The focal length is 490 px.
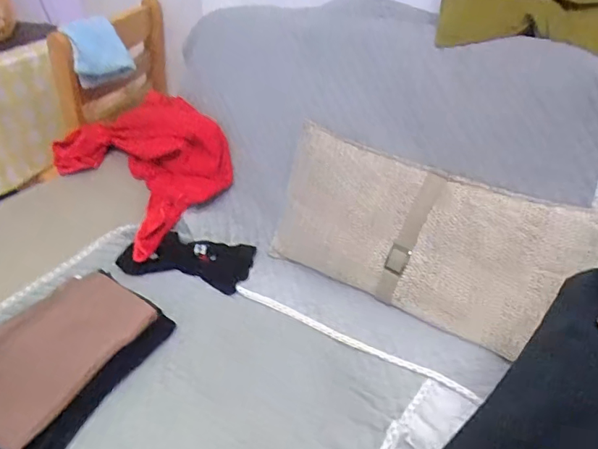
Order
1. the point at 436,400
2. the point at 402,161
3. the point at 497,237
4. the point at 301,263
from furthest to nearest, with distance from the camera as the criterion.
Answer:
the point at 301,263 > the point at 402,161 > the point at 497,237 > the point at 436,400

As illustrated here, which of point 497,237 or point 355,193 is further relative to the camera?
point 355,193

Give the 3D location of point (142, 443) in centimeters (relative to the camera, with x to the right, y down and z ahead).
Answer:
(-24.4, 34.2, 76.7)

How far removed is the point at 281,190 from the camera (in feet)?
3.904

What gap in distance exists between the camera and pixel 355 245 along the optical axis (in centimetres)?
99.0

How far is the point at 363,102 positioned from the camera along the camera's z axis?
108.4 cm

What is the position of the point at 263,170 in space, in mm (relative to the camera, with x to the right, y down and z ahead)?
(-87, -131, 1205)

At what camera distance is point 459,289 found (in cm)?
89.3

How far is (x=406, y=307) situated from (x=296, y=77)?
557 mm

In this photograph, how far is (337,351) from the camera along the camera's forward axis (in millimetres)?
881

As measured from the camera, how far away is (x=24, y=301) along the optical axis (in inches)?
39.96

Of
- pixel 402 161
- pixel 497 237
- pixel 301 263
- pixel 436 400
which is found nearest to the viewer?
pixel 436 400

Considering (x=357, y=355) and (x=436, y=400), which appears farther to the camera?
(x=357, y=355)

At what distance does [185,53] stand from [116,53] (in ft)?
0.590

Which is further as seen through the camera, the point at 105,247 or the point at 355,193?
the point at 105,247

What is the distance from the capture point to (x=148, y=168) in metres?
1.258

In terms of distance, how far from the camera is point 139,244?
3.639 feet

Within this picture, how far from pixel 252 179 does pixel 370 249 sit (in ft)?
1.266

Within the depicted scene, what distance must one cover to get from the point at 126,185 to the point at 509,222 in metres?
0.964

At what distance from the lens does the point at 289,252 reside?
3.560 ft

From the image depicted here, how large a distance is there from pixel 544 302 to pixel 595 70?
406 mm

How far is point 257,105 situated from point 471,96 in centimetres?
49.0

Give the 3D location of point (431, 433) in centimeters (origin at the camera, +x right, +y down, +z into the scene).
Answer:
(20.1, 31.8, 74.0)
